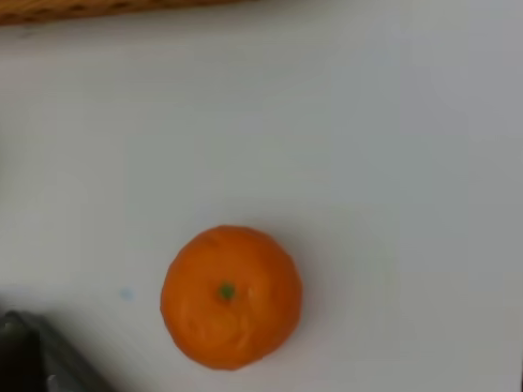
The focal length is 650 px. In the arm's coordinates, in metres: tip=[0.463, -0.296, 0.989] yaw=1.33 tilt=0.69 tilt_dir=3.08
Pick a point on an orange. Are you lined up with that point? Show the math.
Orange: pixel (232, 297)
Spot straight below the gripper: (317, 366)
Error right in the image ≈ -0.040 m
Error up in the image ≈ 0.032 m
Image right, in the arm's axes = (cos(yaw), sin(yaw)) = (cos(1.33), sin(1.33)) = (0.238, 0.971)
Image up, in the arm's axes = (-sin(yaw), cos(yaw)) = (-0.971, 0.238)
Move = error right × image right + error up × image up = -0.040 × (0.238, 0.971) + 0.032 × (-0.971, 0.238) = (-0.041, -0.031) m
Goal = tip + move = (0.463, -0.296) + (-0.041, -0.031) = (0.422, -0.327) m
Distance to move = √((-0.041)² + (-0.031)²) = 0.051 m
Lined up (within 0.02 m)? 0.051 ≥ 0.02, so no
